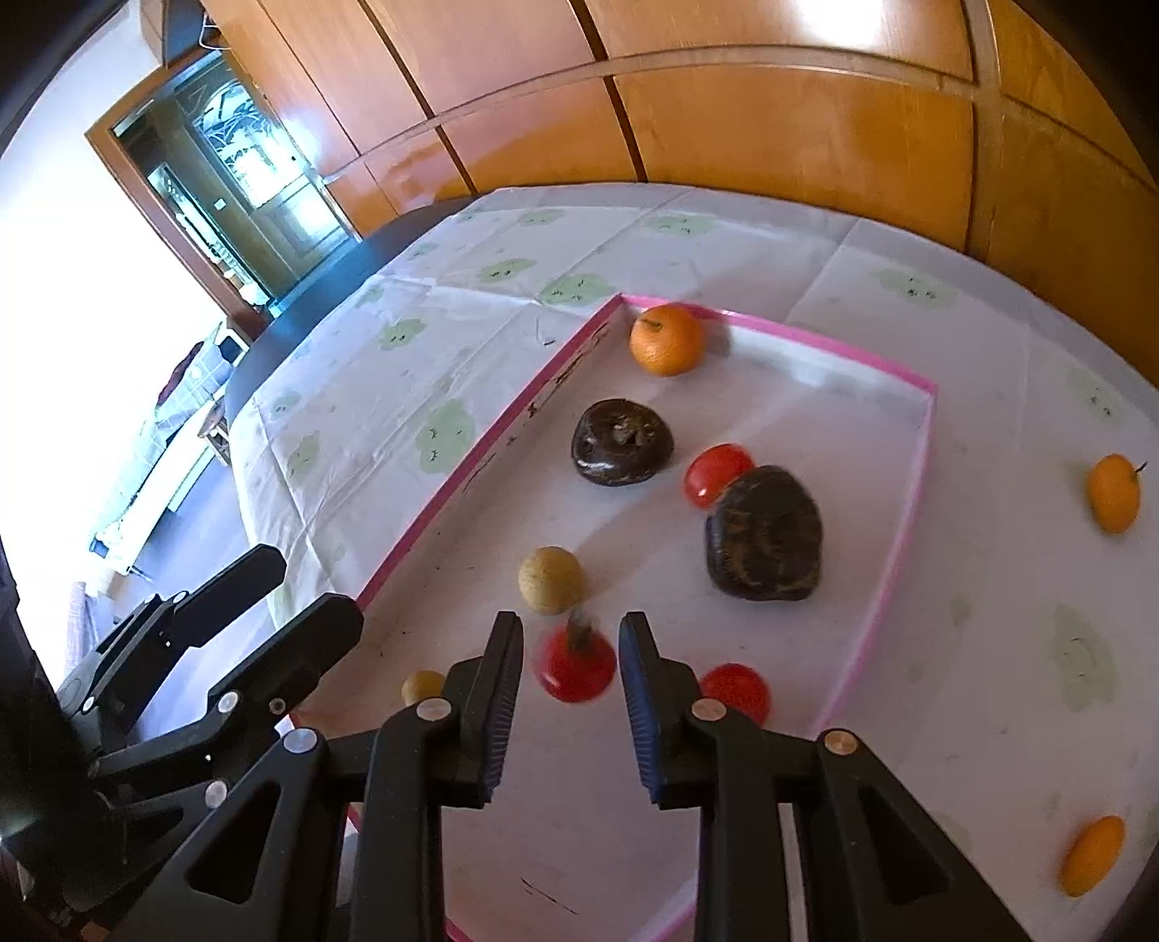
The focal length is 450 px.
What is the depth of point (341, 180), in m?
0.871
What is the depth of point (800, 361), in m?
0.197
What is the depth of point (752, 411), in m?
0.206
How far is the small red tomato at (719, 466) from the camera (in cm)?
18.9
